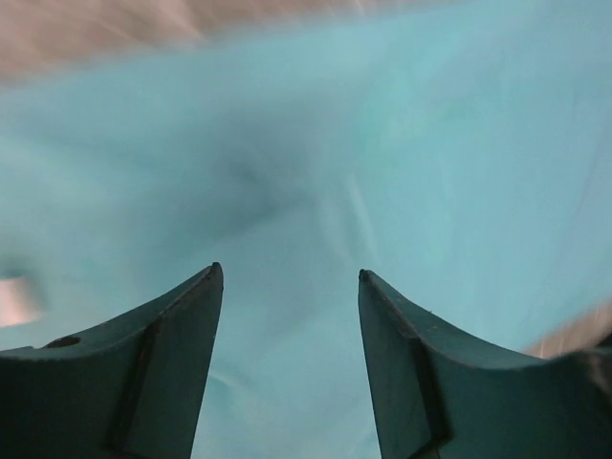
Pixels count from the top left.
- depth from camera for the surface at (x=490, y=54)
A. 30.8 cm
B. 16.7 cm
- A. 30.8 cm
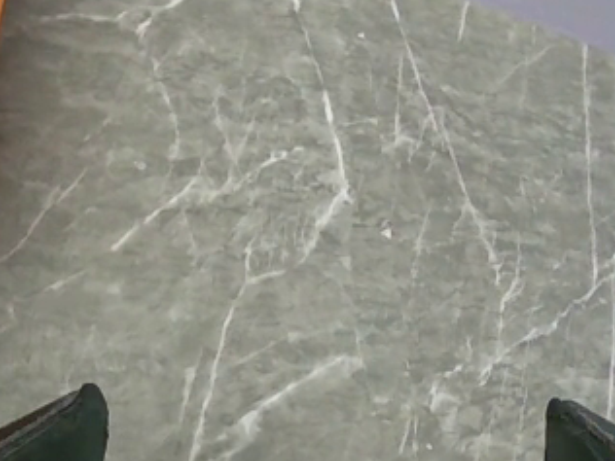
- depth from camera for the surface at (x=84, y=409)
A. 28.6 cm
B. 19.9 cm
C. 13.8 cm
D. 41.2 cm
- C. 13.8 cm
